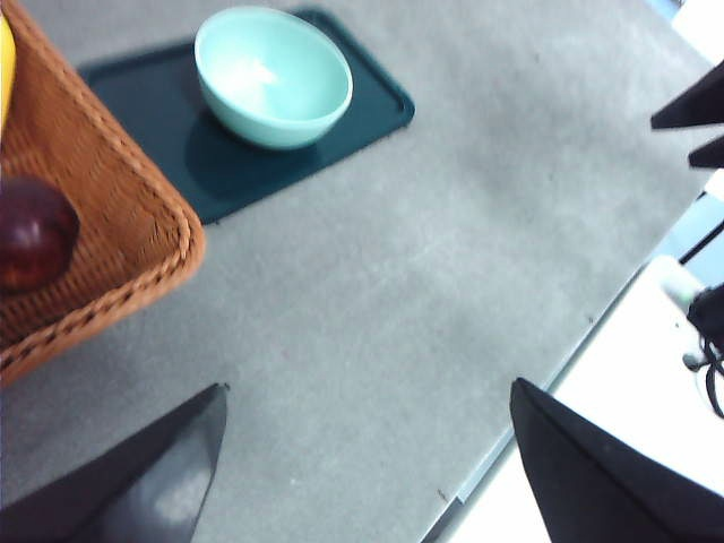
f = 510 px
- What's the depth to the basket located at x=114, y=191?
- 324 millimetres or so.
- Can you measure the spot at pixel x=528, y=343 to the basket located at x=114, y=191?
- Estimated: 329 millimetres.
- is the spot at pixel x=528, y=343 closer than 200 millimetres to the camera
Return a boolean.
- False
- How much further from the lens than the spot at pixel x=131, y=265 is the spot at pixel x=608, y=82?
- by 340 millimetres
